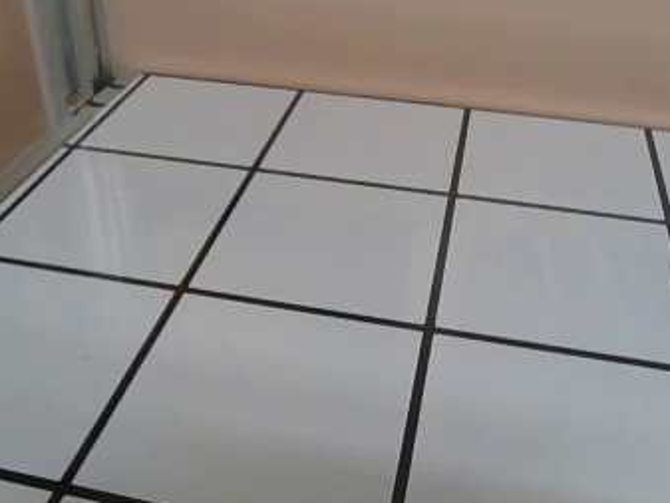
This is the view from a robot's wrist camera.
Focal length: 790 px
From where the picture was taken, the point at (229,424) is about 0.26 m away.
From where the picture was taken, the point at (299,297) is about 0.31 m away.
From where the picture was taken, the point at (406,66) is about 0.50 m away.
